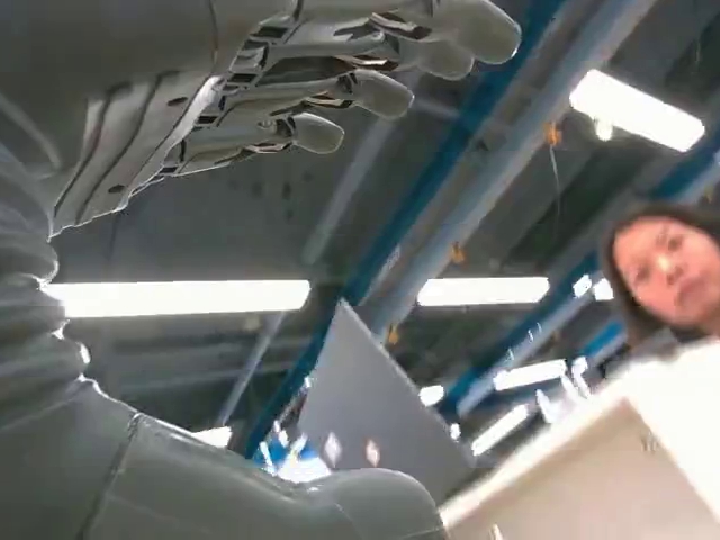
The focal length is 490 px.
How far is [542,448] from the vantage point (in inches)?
17.15

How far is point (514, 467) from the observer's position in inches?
18.19

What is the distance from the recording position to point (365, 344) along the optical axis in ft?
1.890

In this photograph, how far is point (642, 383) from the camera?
358mm
